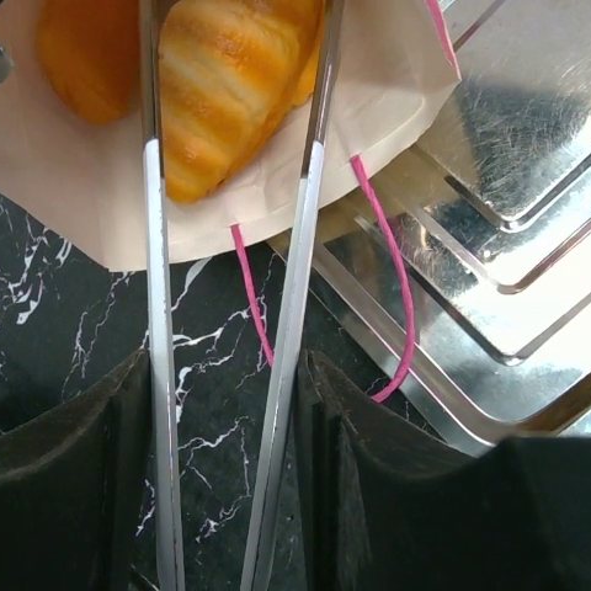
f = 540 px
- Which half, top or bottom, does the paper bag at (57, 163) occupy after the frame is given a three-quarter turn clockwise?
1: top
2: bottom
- 2
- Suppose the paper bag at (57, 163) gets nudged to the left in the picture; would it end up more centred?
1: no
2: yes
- 1
